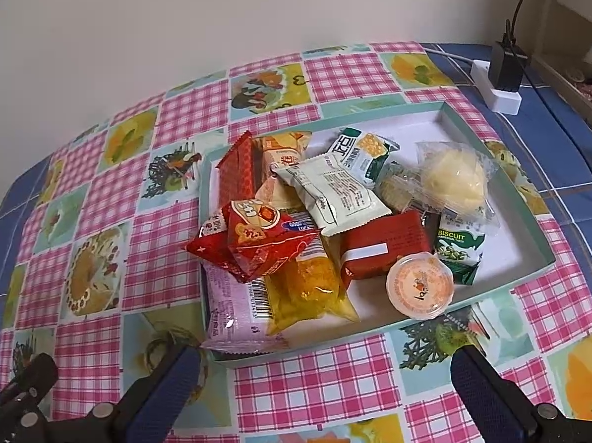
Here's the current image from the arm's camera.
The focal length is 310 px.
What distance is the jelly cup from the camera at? I'd estimate 20.3 centimetres.
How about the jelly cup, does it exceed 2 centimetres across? yes
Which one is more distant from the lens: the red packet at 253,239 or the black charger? The black charger lies farther out.
